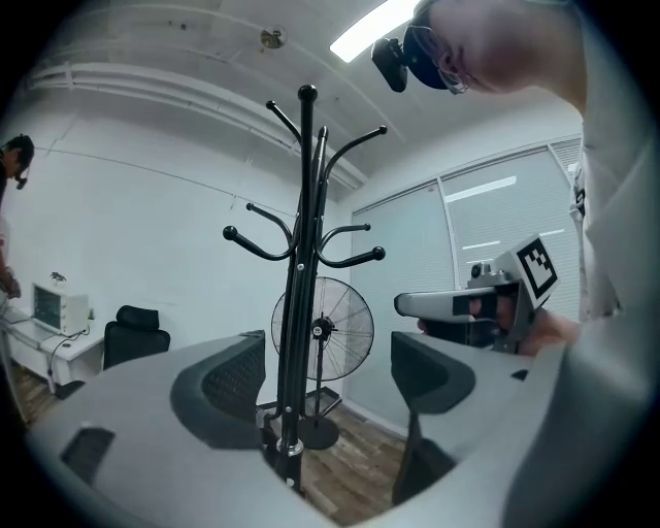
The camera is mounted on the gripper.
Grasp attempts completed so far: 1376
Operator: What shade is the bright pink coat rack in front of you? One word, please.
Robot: Black
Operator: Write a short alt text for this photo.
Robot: A wide-angle view of a room with a coat rack between the gripper's jaws and people wearing head-mounted gear nearby.
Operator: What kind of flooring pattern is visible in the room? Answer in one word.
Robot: Wood
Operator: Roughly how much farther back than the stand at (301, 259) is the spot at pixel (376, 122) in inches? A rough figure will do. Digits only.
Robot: 57
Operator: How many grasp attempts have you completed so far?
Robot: I have completed 1376 grasp attempts so far.
